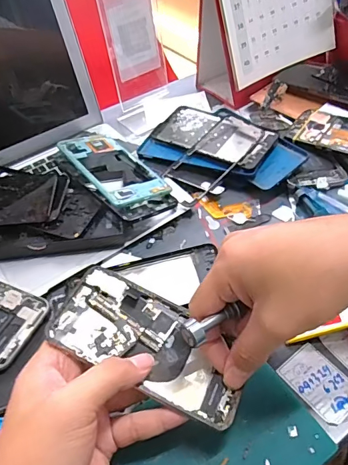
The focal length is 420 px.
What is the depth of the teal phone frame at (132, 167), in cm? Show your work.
Edge pixels: (57, 145), (170, 192)
Actual span parallel to the image plane ≈ 14.9 cm
Span in pixels = √((170 − 57)² + (192 − 145)²) = 122 px
Depth = focal length × actual span / span in pixels = 420 × 14.9 / 122 = 51.3 cm
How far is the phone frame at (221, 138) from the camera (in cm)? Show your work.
Edge pixels: (161, 123), (269, 149)
Actual span parallel to the image plane ≈ 14.4 cm
Span in pixels = √((269 − 161)² + (149 − 123)²) = 111 px
Depth = focal length × actual span / span in pixels = 420 × 14.4 / 111 = 54.5 cm
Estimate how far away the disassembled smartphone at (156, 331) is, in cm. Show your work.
Edge pixels: (51, 318), (240, 400)
Actual span parallel to the image plane ≈ 15.0 cm
Span in pixels = √((240 − 51)² + (400 − 318)²) = 206 px
Depth = focal length × actual span / span in pixels = 420 × 15.0 / 206 = 30.6 cm
